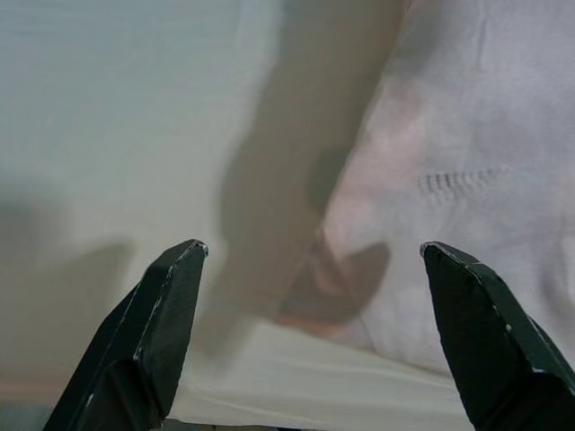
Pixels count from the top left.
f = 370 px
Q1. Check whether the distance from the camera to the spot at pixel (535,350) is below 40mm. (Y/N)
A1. N

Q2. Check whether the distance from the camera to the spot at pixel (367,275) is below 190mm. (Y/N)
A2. Y

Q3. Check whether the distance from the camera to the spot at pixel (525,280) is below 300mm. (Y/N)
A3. Y

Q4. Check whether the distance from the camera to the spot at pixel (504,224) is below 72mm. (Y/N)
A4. N

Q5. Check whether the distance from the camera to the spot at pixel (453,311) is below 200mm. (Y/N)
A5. Y

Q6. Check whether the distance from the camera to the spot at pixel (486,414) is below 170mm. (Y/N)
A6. Y

